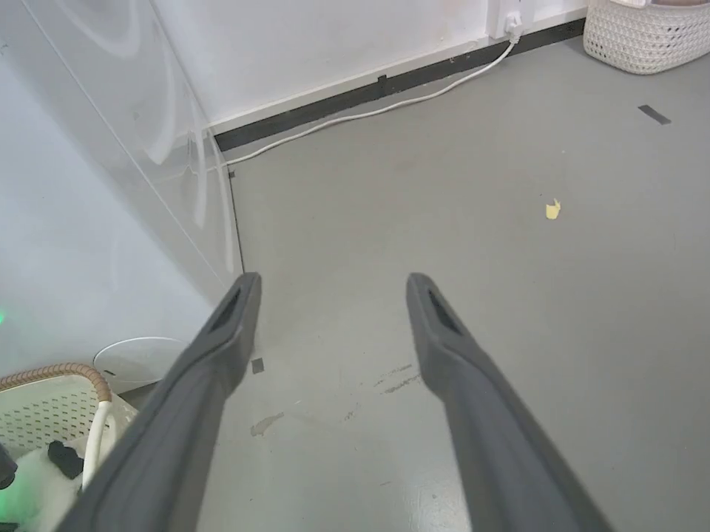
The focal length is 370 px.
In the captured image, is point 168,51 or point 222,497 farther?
point 168,51

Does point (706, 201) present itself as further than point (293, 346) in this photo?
Yes

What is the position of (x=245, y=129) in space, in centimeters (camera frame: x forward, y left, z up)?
(79.3, 24.7, 30.9)

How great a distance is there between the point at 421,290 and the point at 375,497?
37.5 cm

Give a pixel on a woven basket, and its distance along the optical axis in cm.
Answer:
(659, 37), 67.4 cm

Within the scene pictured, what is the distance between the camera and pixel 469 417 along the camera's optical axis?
7.5 centimetres

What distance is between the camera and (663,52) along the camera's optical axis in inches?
27.36

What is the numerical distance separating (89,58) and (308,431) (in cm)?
43.4

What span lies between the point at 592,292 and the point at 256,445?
47.7 centimetres

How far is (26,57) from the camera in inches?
7.05

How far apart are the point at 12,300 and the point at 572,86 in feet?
3.181

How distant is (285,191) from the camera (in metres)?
0.698

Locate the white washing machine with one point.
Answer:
(24,193)

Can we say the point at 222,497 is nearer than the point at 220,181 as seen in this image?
Yes

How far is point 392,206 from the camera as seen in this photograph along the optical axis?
63.7 centimetres

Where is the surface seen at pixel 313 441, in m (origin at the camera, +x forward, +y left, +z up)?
(0.432, 0.050, -0.210)

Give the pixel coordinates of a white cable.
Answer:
(370, 111)

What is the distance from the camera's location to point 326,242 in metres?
0.609

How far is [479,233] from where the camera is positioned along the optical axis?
58.0 centimetres

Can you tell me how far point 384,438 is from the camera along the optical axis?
42.5 cm
